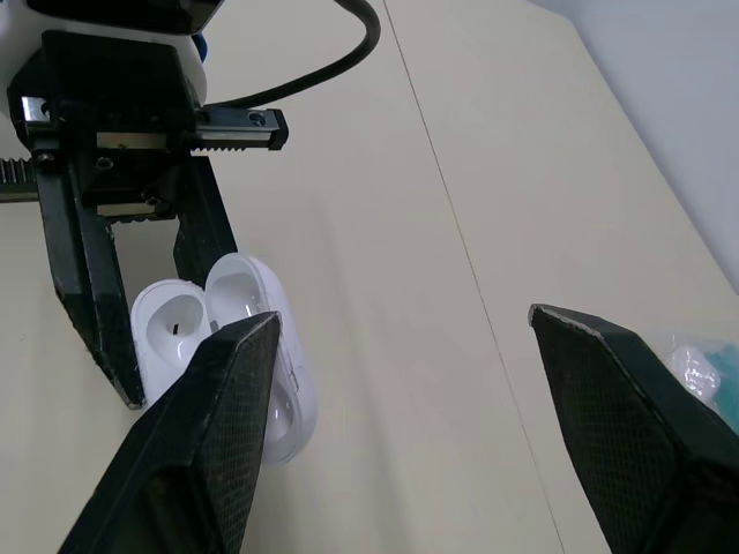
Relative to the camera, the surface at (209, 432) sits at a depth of 0.061 meters.
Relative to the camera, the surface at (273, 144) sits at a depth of 0.162 meters.
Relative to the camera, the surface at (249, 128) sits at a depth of 0.151 meters.
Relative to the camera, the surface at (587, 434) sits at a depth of 0.077 meters.
